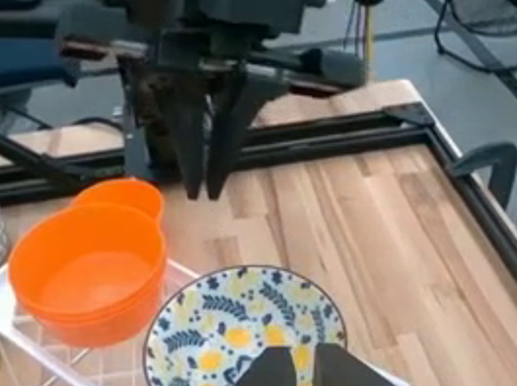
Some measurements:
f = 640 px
Operator: Measured against the top patterned bowl at 252,308, does the plain orange mini bowl at 86,262 sit left or right in the frame?
a) left
b) right
Robot: a
Operator: With the gripper fingers opening to 200 mm, is the plain orange mini bowl at 86,262 too wide to fit between them?
a) Yes
b) No
Robot: b
